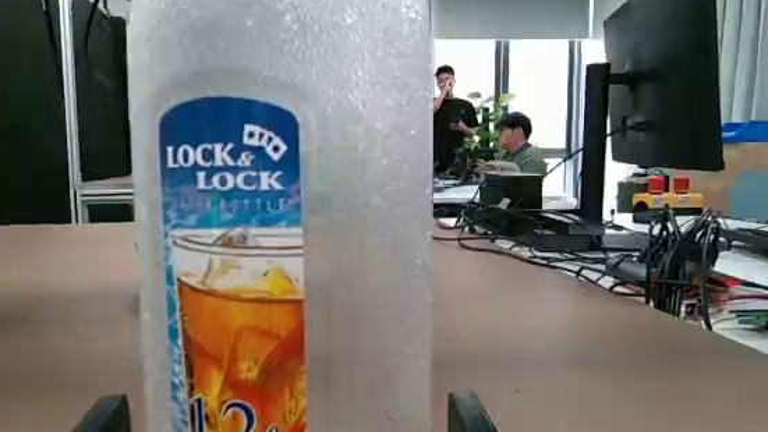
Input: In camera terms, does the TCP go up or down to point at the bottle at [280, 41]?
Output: Up.
